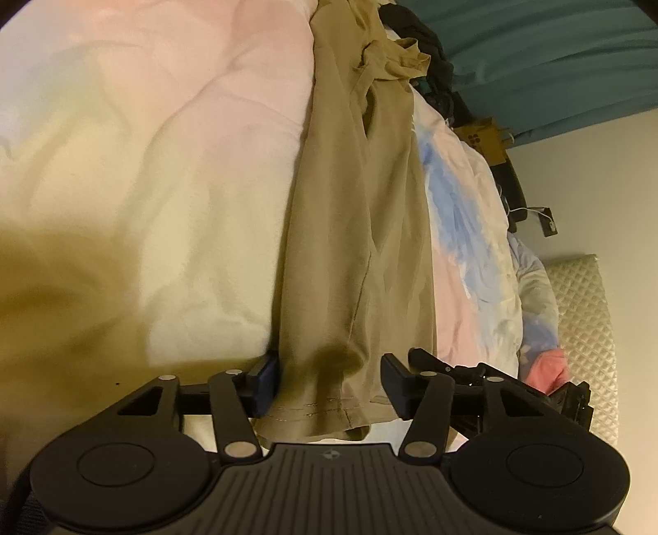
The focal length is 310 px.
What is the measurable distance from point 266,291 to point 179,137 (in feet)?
0.331

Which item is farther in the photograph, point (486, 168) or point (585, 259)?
point (585, 259)

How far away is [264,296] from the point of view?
6.29 inches

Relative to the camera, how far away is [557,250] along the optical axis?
1.460 meters

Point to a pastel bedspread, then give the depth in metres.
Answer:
(164, 164), 0.132 metres

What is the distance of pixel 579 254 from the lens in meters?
1.353

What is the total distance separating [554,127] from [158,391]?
2.451m

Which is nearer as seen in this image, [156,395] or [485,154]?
[156,395]

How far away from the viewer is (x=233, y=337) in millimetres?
144

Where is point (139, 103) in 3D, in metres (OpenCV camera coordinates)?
(-0.107, -0.101, 0.122)

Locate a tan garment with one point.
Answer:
[362, 205]

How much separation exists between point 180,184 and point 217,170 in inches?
0.96

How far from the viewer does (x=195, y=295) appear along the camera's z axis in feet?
0.440

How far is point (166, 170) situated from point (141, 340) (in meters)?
0.085

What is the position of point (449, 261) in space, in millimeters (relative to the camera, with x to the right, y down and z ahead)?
(181, -37, 449)

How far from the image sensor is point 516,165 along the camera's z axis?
5.821 feet

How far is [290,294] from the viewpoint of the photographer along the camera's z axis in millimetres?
163

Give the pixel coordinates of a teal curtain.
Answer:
[554, 54]

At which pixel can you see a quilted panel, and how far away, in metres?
(583,321), 1.162 metres

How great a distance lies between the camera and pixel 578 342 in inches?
45.46

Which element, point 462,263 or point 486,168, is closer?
point 462,263
